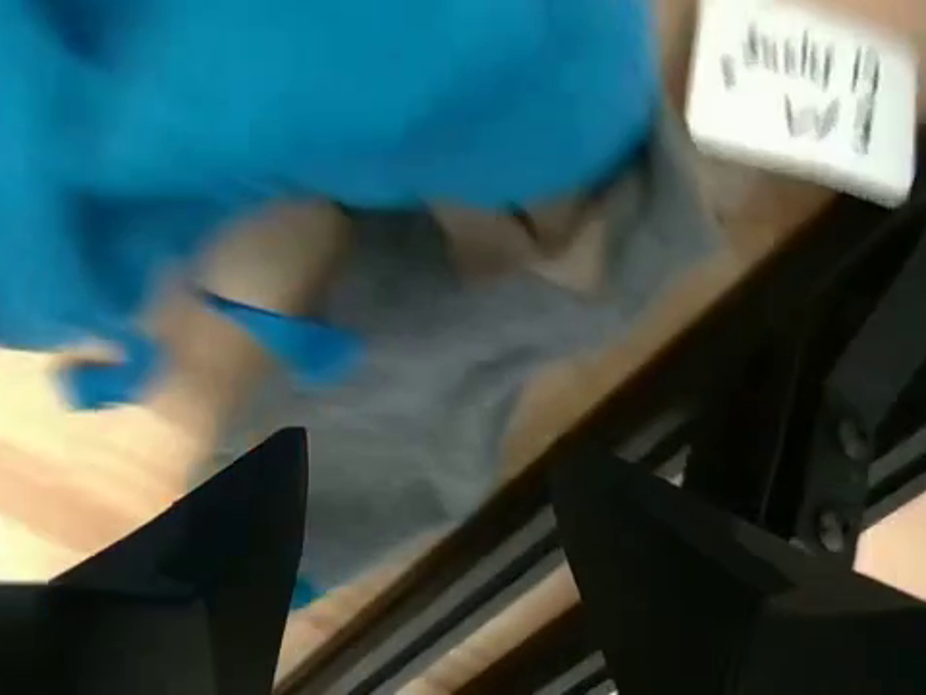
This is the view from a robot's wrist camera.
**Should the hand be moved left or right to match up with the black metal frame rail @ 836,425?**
right

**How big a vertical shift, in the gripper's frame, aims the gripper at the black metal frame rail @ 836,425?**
up 0.7 cm

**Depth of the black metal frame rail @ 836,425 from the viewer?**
10.6 cm

